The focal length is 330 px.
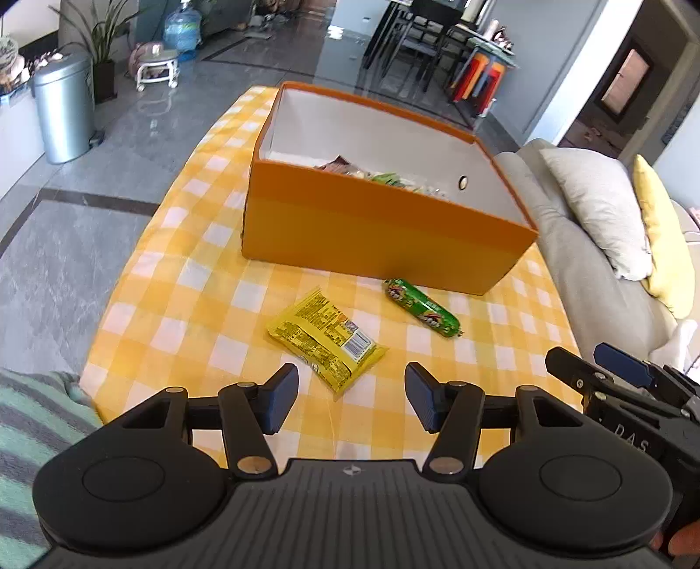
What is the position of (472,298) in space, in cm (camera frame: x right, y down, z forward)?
(14.2, 0.8, 36.7)

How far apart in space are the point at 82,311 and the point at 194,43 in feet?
6.566

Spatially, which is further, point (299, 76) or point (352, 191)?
point (299, 76)

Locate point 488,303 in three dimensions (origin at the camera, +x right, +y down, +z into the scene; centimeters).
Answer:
(16.4, 1.3, 37.1)

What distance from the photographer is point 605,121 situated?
3040 millimetres

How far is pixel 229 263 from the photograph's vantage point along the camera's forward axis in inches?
11.56

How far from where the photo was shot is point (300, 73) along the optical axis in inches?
71.86

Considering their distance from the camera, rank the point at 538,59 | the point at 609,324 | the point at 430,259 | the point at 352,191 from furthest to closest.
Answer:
the point at 538,59 → the point at 609,324 → the point at 430,259 → the point at 352,191

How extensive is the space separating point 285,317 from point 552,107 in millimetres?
2412

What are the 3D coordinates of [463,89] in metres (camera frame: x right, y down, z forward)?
(0.907, -1.650, 2.172)

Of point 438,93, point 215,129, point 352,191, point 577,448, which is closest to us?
point 577,448

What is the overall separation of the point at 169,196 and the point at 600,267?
31.52 inches

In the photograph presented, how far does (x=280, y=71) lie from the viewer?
175.9cm

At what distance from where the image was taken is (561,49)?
1478mm

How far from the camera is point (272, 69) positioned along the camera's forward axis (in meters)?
1.753

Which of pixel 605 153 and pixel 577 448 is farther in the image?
pixel 605 153

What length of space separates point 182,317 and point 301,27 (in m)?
4.394

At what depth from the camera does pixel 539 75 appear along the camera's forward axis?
5.793ft

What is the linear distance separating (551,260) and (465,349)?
0.462 meters

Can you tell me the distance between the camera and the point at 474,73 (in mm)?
2029

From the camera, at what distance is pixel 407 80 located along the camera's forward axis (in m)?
2.457

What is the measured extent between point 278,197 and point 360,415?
0.184m

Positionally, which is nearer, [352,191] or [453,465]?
[453,465]
